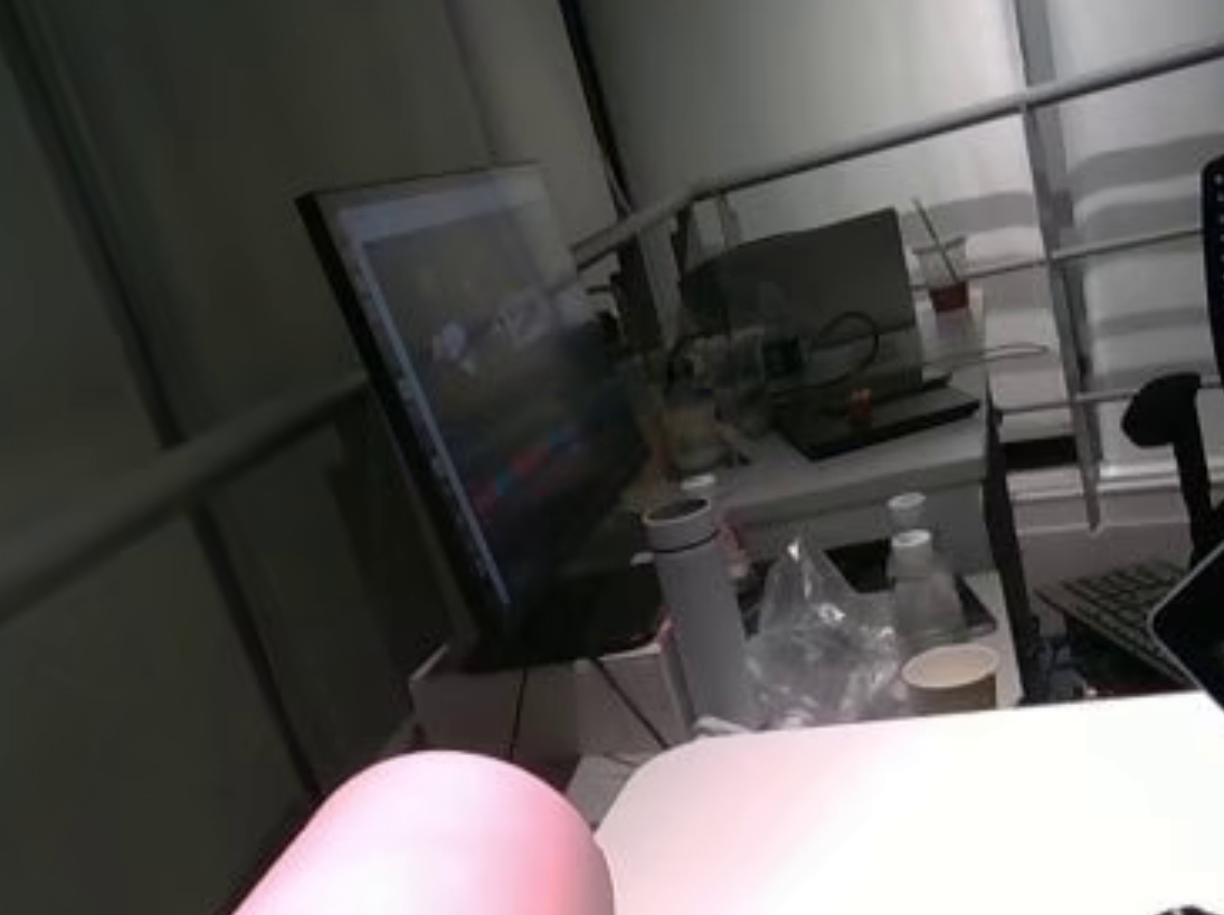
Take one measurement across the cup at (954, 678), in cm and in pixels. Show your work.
Actual size ≈ 6.9 cm
Opposite edges: (903, 683), (994, 675)
Size in pixels = √((994 - 903)² + (683 - 675)²) = 91 px
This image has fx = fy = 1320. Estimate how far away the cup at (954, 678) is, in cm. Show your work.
Depth = focal length × actual size / size in pixels = 1320 × 6.9 / 91 = 100.1 cm
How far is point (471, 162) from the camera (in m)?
2.37
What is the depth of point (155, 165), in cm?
140.9
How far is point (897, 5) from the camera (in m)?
2.83
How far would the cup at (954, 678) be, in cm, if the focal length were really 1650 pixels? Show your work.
Depth = focal length × actual size / size in pixels = 1650 × 6.9 / 91 = 125.1 cm
